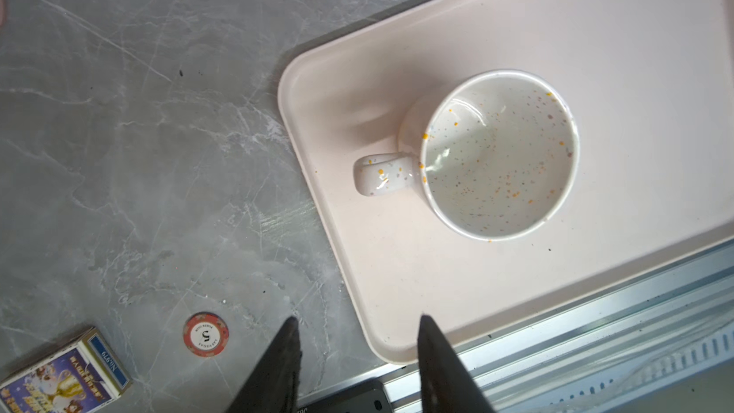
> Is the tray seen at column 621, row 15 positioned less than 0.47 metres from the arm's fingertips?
yes
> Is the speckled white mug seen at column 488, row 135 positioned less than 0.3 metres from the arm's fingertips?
yes
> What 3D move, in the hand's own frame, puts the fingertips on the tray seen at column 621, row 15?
right 0.222 metres; up 0.080 metres; forward 0.208 metres
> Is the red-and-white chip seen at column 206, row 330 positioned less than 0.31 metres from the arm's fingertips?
yes
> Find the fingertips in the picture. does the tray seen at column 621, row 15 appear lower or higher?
higher
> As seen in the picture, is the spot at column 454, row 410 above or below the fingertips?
below
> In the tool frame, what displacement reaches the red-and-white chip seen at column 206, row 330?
left 0.136 metres; down 0.160 metres; forward 0.119 metres
